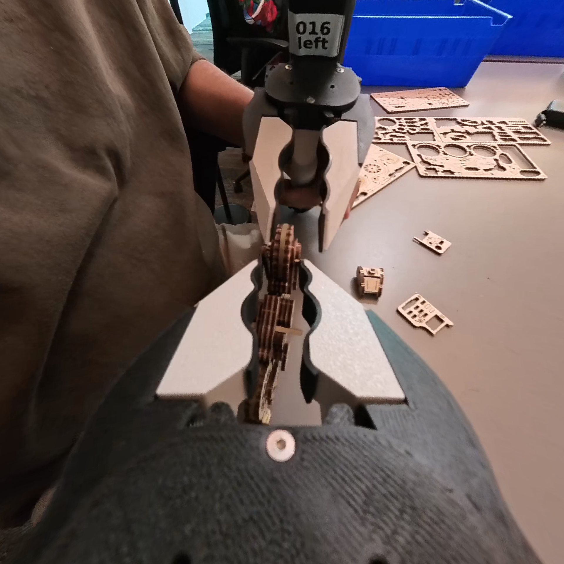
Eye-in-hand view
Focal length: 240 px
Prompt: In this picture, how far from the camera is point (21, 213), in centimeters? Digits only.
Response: 12

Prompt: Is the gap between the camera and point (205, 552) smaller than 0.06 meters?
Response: yes

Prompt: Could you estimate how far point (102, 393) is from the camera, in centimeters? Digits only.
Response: 18

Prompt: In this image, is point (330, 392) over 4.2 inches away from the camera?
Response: no

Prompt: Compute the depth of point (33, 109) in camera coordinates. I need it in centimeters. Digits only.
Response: 13

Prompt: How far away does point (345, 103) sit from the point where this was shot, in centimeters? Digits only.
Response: 17

